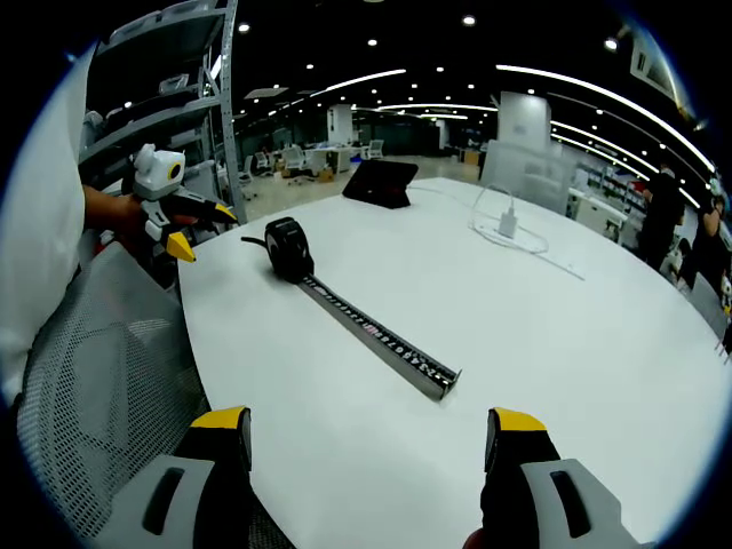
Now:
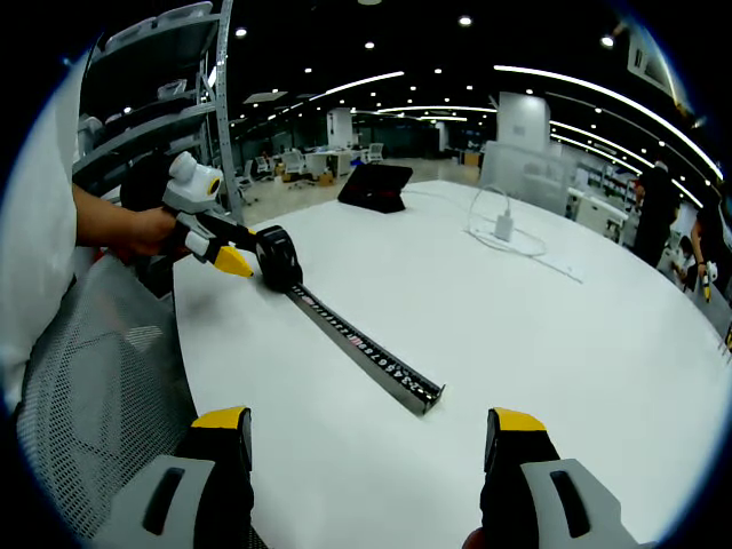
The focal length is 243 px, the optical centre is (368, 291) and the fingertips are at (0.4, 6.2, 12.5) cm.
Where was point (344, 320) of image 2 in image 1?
[359, 310]
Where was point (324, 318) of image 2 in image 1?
[338, 308]
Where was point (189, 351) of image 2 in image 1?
[198, 342]
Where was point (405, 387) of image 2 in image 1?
[423, 373]
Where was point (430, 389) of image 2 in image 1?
[446, 375]
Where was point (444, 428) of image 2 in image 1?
[455, 418]
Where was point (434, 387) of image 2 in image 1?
[450, 372]
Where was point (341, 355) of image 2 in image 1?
[356, 343]
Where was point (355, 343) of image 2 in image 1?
[371, 332]
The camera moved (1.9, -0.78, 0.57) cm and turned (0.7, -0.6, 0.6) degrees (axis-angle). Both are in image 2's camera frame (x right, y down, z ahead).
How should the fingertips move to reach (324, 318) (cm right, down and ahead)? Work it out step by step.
In image 1: (338, 308)
Lens distortion: small
Without the rotation = (338, 308) rotated by (-0.7, 0.6, -0.6) degrees = (341, 311)
Parallax in x = 341 - 324 = 17 px
Pixels from centre = 341 - 368 = -27 px
Depth = (focal length * move right - pixels from centre * move ahead) / parallax = (243 * 1.9 - (-27) * 0.57) / 17 = (461.7 - (-15.39)) / 17 = 477.09 / 17 = 28.1 cm
Right of the camera = (x - centre x) * depth / focal length = (324 - 368) * 28.1 / 243 = -5.1 cm
Down from the camera = (y - centre y) * depth / focal length = (318 - 291) * 28.1 / 243 = 3.1 cm
Offset = (right, down, depth) - fingertips = (-5.1, 3.1, 28.1) - (0.4, 6.2, 12.5) = (-5.5, -3.1, 15.6) cm
Between the fingers? no
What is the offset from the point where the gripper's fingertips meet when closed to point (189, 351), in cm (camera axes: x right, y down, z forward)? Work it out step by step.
In image 1: (198, 342)
Lens distortion: too large to triangulate
Estimated depth ~ 24.0 cm
Right of the camera ~ -22.9 cm
Down from the camera ~ 7.6 cm
Offset = (right, down, depth) - fingertips = (-22.9, 7.6, 24.0) - (0.4, 6.2, 12.5) = (-23.3, 1.4, 11.5) cm
Between the fingers? no
